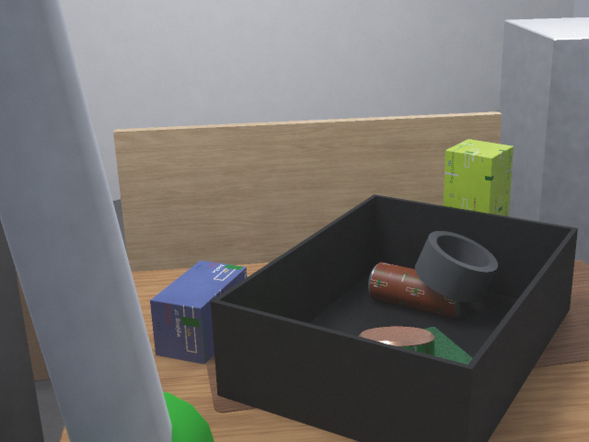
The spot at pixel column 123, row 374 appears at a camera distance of 564 mm.
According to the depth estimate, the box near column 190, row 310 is 982 mm from the camera.
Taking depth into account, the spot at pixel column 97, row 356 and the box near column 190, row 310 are 430 mm apart.
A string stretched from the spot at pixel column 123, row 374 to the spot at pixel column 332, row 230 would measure 571 mm.
